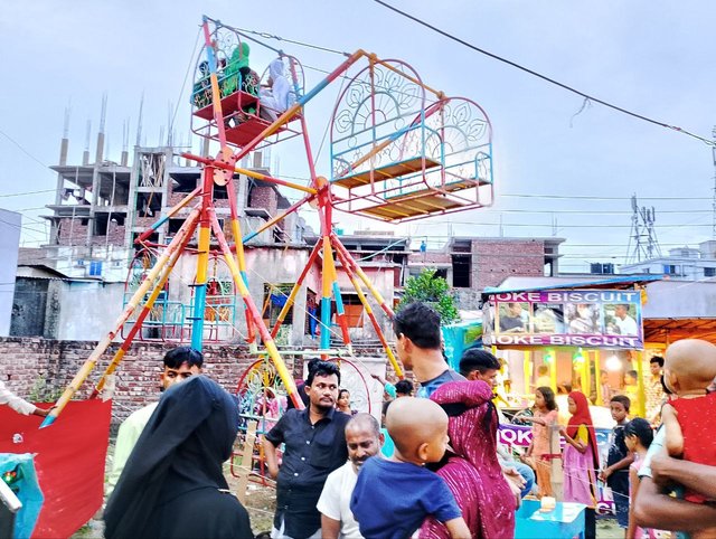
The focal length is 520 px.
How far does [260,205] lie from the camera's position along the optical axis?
37000 millimetres

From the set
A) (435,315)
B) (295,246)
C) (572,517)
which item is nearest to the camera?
(435,315)

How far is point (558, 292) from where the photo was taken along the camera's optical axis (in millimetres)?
9758

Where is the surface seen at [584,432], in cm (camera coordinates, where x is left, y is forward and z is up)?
(-302, 692, -217)

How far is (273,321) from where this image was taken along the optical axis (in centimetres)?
1883

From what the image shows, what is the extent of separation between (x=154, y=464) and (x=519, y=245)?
3477 centimetres

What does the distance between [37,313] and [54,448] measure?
1870 centimetres

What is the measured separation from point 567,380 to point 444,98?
254 inches

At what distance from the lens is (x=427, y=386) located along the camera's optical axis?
222 cm

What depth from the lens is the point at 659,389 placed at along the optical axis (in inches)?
487

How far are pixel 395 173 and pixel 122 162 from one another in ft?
131

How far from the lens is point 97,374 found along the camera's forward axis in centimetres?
1295

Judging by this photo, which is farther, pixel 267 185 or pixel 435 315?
pixel 267 185

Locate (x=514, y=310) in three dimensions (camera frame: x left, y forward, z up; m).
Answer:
(-2.98, 9.90, -0.78)

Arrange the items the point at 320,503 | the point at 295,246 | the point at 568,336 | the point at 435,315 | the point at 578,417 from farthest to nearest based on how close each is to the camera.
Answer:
the point at 295,246 > the point at 568,336 > the point at 578,417 > the point at 320,503 > the point at 435,315

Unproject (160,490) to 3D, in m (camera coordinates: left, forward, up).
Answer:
(0.66, 1.73, -0.74)

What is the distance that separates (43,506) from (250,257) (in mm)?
13149

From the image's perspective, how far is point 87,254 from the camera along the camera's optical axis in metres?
36.5

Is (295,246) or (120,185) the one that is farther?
(120,185)

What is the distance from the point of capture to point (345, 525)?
279 centimetres

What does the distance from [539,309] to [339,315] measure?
422 centimetres

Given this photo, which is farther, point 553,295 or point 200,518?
point 553,295

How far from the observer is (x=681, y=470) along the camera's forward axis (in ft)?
5.35
